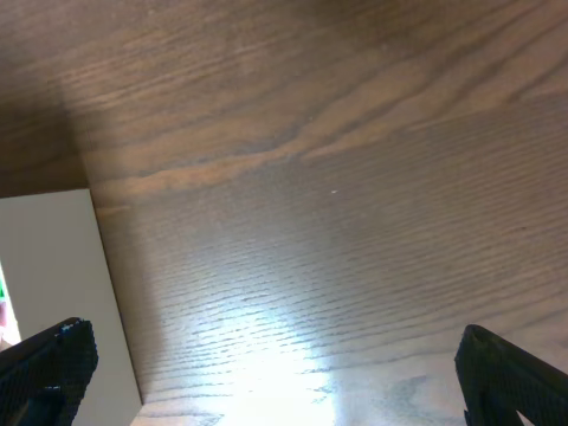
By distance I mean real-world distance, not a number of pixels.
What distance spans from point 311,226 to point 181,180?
4.11 inches

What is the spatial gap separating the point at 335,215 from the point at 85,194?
0.629ft

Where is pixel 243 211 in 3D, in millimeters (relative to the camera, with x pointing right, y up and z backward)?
(-31, 1, -289)

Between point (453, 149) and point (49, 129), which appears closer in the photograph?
point (453, 149)

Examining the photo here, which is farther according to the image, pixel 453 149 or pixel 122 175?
pixel 122 175

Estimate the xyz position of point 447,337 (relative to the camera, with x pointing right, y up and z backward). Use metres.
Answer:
(0.121, -0.093, -0.288)

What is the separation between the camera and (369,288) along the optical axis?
28.8 cm

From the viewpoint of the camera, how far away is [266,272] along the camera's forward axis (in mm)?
293

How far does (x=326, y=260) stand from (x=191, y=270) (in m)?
0.104

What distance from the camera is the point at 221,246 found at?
0.293 meters

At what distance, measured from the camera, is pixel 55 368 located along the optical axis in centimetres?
8.0

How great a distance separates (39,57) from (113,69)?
61 mm

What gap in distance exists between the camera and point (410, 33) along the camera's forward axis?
265 millimetres

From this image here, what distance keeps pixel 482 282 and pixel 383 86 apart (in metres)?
0.157

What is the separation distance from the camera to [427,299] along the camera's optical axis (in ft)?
0.938

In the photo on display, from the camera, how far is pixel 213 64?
0.278 metres

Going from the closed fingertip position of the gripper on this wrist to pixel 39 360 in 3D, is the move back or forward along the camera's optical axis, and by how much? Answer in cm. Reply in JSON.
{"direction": "back", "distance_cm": 2.0}

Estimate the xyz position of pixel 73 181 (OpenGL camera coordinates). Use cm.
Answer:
(-16.6, 2.5, -29.7)

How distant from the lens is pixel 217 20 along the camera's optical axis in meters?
0.274

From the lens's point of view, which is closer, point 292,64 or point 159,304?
point 292,64

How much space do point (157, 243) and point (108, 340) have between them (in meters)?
0.080

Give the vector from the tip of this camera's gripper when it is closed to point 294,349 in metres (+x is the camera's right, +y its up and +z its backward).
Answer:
(0.011, -0.071, -0.203)

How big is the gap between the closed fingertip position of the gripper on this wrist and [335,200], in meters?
0.197

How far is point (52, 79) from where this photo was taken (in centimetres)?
28.8

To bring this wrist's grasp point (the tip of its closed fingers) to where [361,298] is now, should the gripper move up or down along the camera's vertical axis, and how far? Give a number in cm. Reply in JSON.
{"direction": "down", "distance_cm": 3.0}
